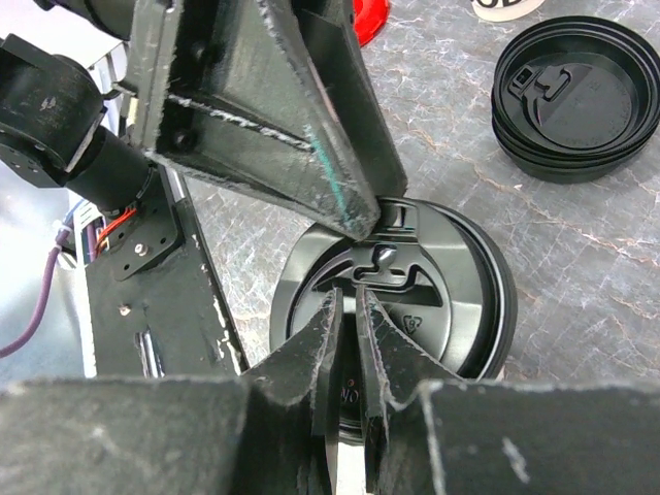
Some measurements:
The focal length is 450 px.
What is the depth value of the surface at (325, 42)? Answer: Approx. 0.186 m.
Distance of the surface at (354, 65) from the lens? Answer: Approx. 0.191 m.
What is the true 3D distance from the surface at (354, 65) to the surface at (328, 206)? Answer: Approx. 0.075 m.
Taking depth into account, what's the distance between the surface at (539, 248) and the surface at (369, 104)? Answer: Approx. 0.136 m.
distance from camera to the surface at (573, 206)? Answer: Approx. 0.256 m.
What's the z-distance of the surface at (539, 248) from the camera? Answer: Approx. 0.254 m.
